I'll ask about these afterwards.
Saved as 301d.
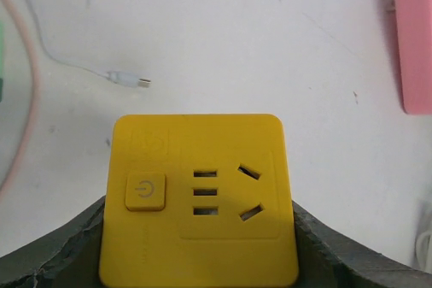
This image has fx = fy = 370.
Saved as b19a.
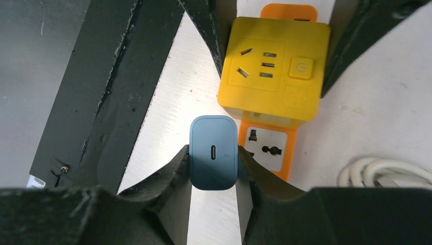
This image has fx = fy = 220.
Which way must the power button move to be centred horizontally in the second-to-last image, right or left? right
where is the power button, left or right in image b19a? right
